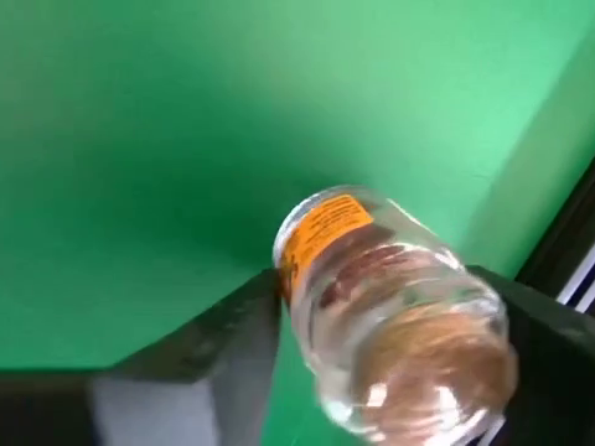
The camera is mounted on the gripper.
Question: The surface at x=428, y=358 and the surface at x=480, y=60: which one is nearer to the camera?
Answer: The surface at x=428, y=358.

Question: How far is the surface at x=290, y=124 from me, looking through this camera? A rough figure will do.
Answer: ~10 centimeters.

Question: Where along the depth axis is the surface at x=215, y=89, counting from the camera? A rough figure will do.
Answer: ~9 centimeters.

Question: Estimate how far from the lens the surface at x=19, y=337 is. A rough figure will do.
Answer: ~10 centimeters.

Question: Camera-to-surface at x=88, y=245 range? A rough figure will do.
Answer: ~10 centimeters.

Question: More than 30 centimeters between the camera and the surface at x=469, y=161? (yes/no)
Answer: No.

